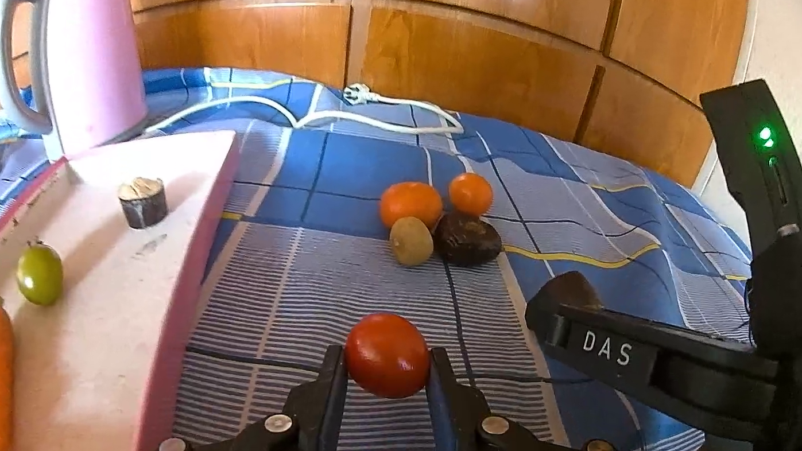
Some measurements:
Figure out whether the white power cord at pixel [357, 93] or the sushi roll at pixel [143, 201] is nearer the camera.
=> sushi roll
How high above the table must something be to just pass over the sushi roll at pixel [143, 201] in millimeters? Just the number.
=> 30
